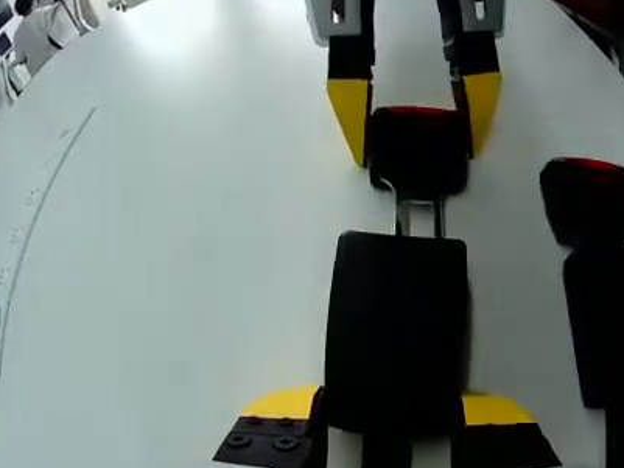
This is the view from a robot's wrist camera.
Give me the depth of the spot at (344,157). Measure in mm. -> 178
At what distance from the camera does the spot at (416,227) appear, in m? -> 0.149
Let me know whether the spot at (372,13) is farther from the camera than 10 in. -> no
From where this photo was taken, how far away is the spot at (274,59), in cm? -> 24.7
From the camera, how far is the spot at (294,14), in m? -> 0.296
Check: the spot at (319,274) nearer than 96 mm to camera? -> no
